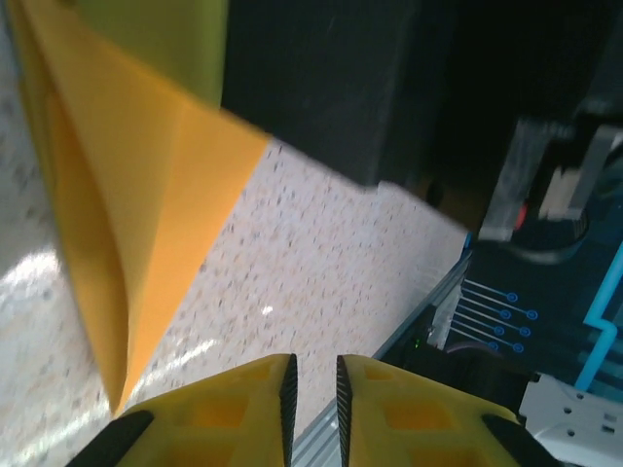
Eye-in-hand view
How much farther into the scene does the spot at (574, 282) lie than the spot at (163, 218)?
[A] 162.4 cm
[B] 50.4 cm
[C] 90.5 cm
B
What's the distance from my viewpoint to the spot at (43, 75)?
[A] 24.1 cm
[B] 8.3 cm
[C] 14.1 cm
B
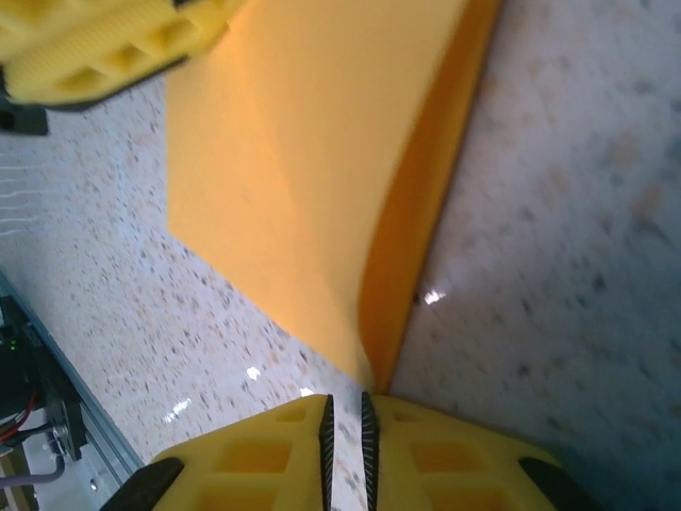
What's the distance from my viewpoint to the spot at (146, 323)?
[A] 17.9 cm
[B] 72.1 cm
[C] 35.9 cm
A
